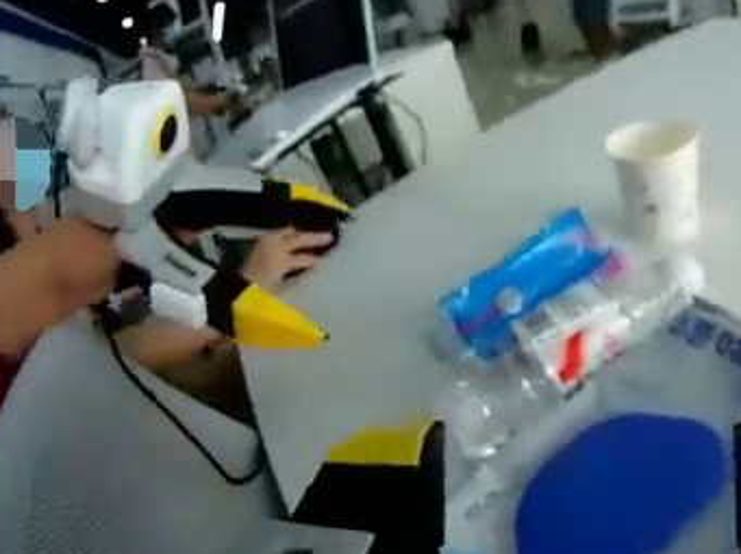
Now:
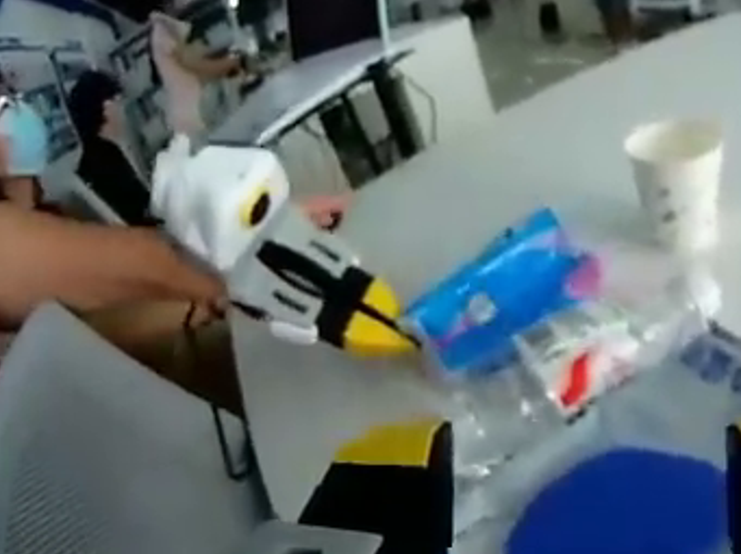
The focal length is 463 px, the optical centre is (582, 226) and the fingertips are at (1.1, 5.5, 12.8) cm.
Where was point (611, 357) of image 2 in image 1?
[604, 334]
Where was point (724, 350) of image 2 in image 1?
[708, 319]
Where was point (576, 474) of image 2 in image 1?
[578, 443]
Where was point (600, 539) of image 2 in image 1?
[605, 501]
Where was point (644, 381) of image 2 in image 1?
[635, 353]
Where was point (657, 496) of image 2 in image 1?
[655, 456]
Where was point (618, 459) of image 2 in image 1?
[616, 425]
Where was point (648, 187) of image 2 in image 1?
[629, 184]
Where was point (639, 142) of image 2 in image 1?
[620, 142]
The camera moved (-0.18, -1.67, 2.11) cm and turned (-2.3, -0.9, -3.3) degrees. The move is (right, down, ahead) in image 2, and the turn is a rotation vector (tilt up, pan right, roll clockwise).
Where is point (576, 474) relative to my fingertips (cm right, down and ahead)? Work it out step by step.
In image 1: (578, 443)
Lens distortion: too large to triangulate
Depth by eye ≈ 18.8 cm
Right of the camera ≈ -0.3 cm
Down from the camera ≈ 11.3 cm
Offset = (right, down, depth) − fingertips = (-0.3, 11.3, 18.8) − (1.1, 5.5, 12.8) = (-1.4, 5.8, 6.0) cm
Would closing now pinch that exact spot? no
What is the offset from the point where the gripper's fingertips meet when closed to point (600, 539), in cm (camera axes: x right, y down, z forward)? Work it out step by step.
In image 1: (605, 501)
Lens distortion: too large to triangulate
Depth by eye ≈ 16.0 cm
Right of the camera ≈ 0.7 cm
Down from the camera ≈ 13.1 cm
Offset = (right, down, depth) − fingertips = (0.7, 13.1, 16.0) − (1.1, 5.5, 12.8) = (-0.4, 7.6, 3.2) cm
Would closing now pinch that exact spot? no
